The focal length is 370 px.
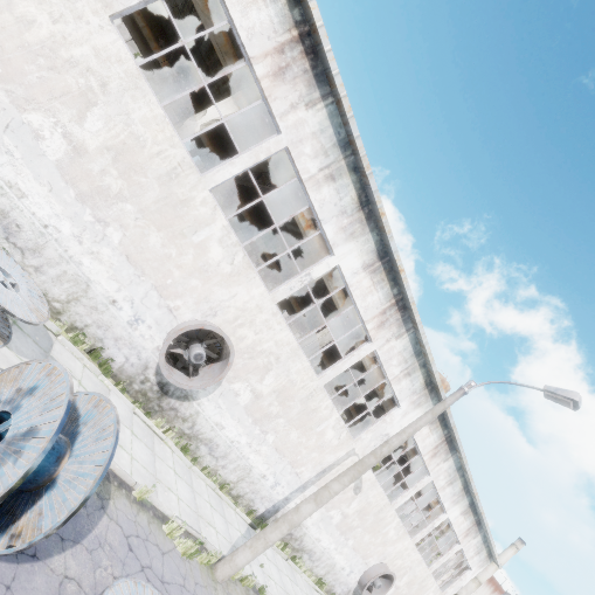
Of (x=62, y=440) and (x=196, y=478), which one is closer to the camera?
(x=62, y=440)

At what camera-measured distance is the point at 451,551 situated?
22.6m

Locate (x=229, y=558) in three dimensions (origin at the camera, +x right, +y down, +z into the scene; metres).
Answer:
(-1.79, 6.95, 9.60)

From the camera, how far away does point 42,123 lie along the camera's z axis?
9150 millimetres

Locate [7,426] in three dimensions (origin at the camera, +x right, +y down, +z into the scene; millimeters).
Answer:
(-3316, 1492, 4382)

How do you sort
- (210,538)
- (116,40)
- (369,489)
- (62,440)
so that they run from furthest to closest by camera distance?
1. (369,489)
2. (210,538)
3. (116,40)
4. (62,440)

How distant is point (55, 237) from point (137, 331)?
317cm

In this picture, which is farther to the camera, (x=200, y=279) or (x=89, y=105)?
(x=200, y=279)

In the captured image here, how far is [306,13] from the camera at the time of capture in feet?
33.7

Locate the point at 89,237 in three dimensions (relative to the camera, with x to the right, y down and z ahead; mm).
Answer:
(-5376, -1504, 10151)

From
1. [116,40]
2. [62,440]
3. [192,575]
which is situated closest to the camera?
[62,440]

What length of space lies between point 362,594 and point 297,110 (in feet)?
76.2

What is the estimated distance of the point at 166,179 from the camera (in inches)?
409

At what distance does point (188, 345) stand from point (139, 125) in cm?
620

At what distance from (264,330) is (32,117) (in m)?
8.01

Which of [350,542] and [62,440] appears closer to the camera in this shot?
[62,440]

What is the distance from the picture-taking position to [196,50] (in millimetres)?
21366

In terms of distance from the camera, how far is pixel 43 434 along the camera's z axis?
4.06 metres

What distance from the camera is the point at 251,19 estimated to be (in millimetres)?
10000

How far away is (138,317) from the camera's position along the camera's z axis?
11.2 metres

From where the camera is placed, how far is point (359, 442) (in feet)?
53.2

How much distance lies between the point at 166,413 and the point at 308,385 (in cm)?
509

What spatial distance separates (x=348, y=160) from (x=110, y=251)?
7498 millimetres
